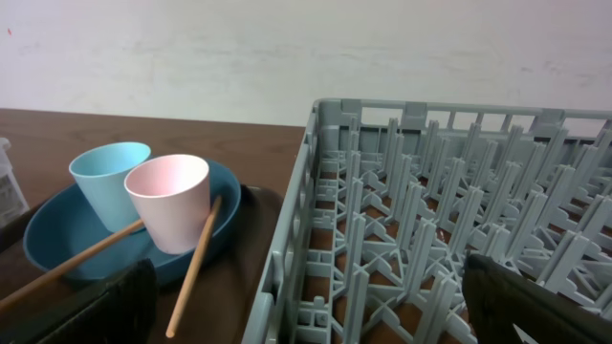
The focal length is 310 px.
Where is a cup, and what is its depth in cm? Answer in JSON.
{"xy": [168, 182], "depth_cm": 32.8}
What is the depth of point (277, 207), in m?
0.395
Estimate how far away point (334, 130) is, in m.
0.474
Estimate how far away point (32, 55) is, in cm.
63.3
